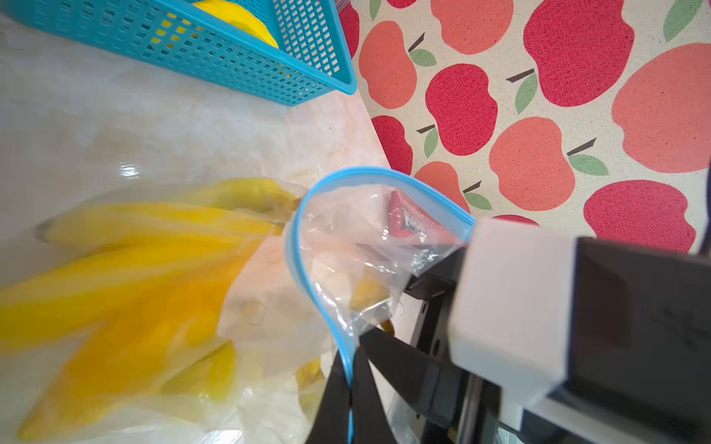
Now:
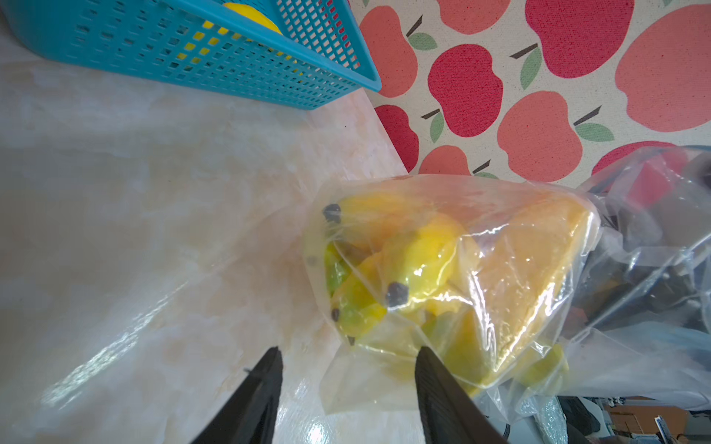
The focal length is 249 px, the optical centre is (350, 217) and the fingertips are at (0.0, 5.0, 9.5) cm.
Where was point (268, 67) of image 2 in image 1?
[239, 60]
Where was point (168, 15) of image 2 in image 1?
[135, 3]
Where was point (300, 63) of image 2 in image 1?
[267, 59]
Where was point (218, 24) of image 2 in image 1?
[180, 16]
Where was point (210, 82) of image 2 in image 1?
[185, 67]
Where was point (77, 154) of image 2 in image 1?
[28, 105]
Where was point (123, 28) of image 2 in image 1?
[96, 8]
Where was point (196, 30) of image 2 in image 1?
[162, 18]
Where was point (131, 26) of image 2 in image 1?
[102, 6]
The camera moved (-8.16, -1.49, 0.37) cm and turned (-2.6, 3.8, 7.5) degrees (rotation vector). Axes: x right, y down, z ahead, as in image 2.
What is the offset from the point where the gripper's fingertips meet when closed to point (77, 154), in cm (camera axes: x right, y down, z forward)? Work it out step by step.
In image 1: (28, 105)
Lens distortion: small
Without the rotation = (28, 105) rotated by (2.6, -3.8, -7.5) degrees = (-42, 129)
Disparity in x = -42 − 77 = -119 px
Pixels from centre = -42 − 350 = -392 px
Depth = (focal length × move right − pixels from centre × move ahead) / disparity = (249 × (-8.16) − (-392) × 0.37) / (-119) = (-2031.84 − (-145.04)) / (-119) = -1886.8 / (-119) = 15.9 cm
Right of the camera ≈ -17.5 cm
Down from the camera ≈ -3.8 cm
From the fingertips = (right, down, depth) − fingertips = (-17.5, -3.8, 15.9) − (0.0, 5.0, 9.5) = (-17.5, -8.8, 6.4) cm
If I closed now, would that point be between the fingertips? no
